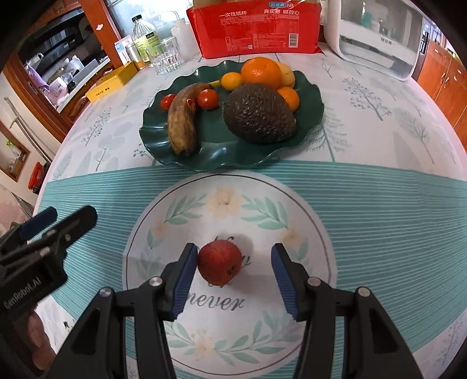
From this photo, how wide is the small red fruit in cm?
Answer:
3.3 cm
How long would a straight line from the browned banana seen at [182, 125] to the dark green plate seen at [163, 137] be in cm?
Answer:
4.2 cm
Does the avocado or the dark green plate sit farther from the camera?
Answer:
The dark green plate
